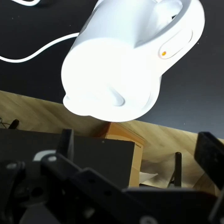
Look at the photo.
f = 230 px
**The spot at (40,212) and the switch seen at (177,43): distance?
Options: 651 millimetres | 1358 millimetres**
651 millimetres

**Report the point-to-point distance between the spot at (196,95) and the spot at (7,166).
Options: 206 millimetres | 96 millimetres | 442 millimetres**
442 millimetres

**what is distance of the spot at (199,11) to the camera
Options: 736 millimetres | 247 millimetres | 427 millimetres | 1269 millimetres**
247 millimetres

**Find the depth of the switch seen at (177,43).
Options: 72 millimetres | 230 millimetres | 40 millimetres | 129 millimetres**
230 millimetres

